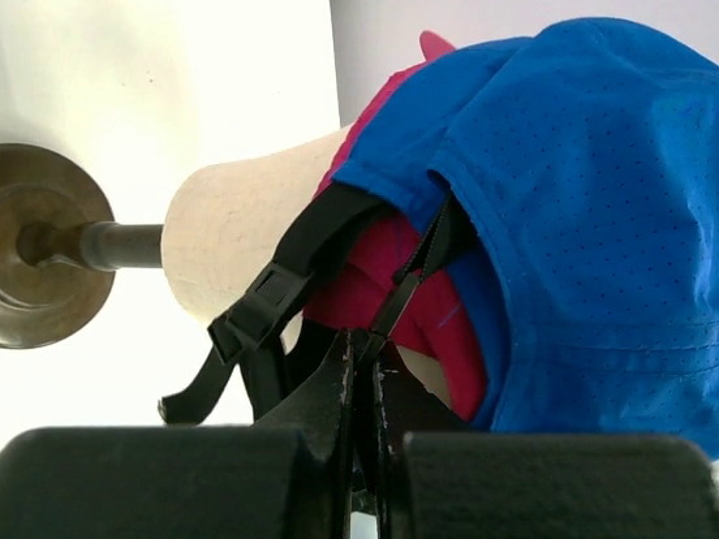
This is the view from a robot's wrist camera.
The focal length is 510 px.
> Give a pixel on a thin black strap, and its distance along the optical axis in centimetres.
<435, 244>, 13 centimeters
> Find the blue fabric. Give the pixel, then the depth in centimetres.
<612, 194>, 13 centimeters
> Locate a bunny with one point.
I'd need a view that shows the bunny, and this one doesn't.
